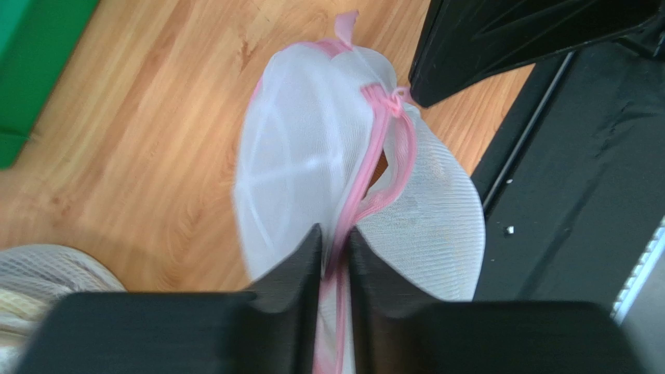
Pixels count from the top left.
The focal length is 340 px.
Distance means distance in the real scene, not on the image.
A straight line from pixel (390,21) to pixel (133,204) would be 253 millimeters long.
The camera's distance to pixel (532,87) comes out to 265 millimeters.
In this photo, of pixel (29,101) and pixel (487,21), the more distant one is pixel (29,101).
